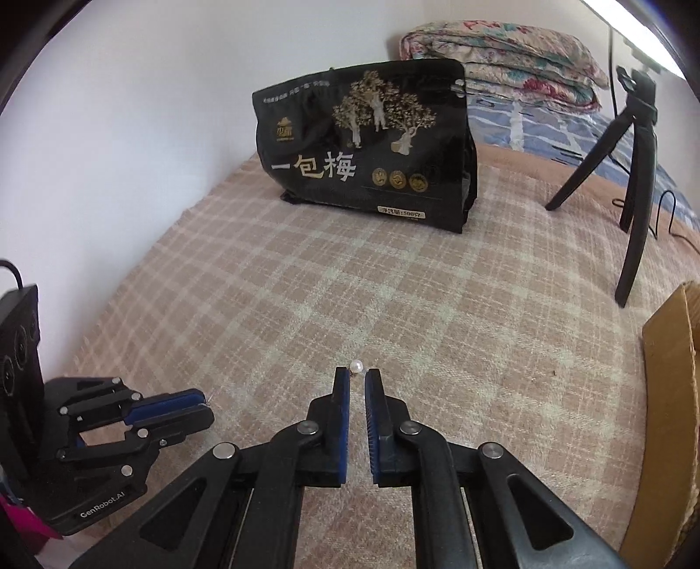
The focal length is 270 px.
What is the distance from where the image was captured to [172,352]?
20.8cm

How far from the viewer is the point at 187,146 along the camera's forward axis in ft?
1.112

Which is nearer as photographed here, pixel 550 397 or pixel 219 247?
pixel 550 397

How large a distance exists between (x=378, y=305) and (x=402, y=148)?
0.131m

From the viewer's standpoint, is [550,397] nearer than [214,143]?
Yes

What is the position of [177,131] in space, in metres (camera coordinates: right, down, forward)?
(-0.292, -0.290, 0.309)

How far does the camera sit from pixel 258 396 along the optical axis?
0.169m

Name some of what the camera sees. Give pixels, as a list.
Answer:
- white wall (131, 131)

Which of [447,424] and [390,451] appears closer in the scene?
[390,451]

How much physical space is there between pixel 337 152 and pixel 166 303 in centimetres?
24.4

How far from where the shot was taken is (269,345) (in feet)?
0.628

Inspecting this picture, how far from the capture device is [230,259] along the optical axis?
267 mm

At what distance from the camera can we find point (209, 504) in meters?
0.043

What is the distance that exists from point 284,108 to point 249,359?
24.6 centimetres

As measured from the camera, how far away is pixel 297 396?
0.538ft

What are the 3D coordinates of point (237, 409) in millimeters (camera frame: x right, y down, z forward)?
(-80, 74, 165)

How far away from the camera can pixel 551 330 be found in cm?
14.9

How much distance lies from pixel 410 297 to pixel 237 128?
475 mm
